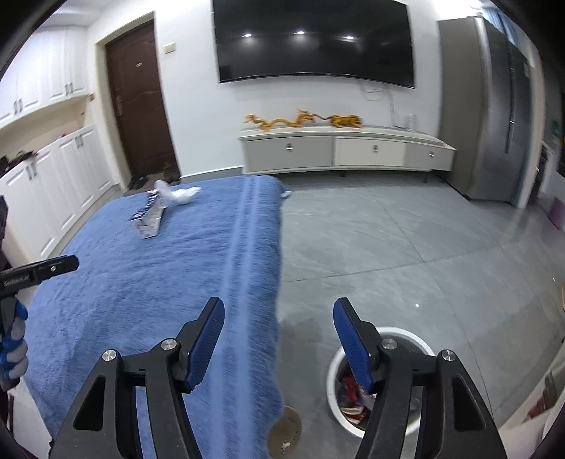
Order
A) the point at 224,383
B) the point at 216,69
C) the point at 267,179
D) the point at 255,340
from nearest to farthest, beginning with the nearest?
the point at 224,383, the point at 255,340, the point at 267,179, the point at 216,69

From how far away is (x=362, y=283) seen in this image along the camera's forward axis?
83.2 cm

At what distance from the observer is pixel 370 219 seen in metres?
1.170

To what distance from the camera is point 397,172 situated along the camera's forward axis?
170.2 centimetres

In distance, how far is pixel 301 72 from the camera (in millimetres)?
1171

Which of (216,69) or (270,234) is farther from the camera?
(216,69)

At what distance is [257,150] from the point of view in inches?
53.11

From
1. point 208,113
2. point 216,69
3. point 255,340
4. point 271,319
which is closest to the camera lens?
point 255,340

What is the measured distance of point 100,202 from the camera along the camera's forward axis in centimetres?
177.5

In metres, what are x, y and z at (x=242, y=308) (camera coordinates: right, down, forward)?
(-0.043, 0.073, 0.244)

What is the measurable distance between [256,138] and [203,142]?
1.796 feet

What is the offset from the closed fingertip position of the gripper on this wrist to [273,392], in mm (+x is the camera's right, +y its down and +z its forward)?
(-7, 112, 55)

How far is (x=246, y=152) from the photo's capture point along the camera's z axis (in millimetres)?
1350

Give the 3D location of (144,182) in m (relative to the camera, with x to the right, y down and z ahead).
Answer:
(-1.488, -0.704, 2.001)

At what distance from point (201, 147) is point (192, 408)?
179.7 cm

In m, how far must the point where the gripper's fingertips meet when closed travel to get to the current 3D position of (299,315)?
0.658

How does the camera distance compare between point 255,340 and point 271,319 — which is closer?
point 255,340

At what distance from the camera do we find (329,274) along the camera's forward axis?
88.3cm

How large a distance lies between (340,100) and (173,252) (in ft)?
5.478

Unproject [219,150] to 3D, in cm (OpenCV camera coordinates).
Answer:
(-48.0, -77.1, 160.0)

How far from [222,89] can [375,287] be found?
5.344ft

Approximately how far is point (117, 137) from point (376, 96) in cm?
272.9

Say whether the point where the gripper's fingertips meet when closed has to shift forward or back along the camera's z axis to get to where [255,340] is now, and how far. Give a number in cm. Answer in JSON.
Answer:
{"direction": "forward", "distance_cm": 8.4}

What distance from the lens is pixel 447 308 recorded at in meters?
0.671

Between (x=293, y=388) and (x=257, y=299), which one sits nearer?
(x=257, y=299)

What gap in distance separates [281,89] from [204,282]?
1.586 meters

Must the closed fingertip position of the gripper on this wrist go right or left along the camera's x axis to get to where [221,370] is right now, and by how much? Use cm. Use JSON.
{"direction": "left", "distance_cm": 5.8}
